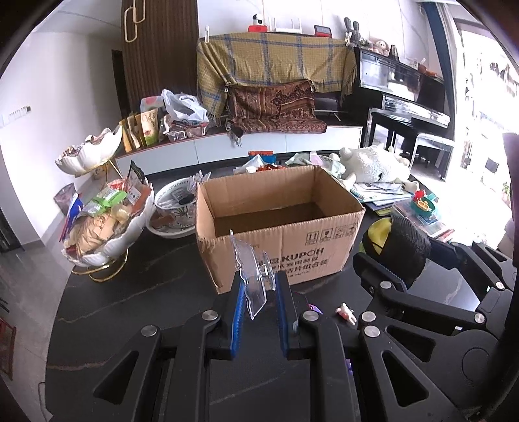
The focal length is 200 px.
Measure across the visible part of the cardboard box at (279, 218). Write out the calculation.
True size ≈ 18.1 cm
Endpoints: (273, 170), (286, 273)
Apparent size = √((286 - 273)² + (273 - 170)²) = 104 px
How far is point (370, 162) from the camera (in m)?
0.49
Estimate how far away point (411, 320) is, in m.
0.07
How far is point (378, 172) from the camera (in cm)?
50.0
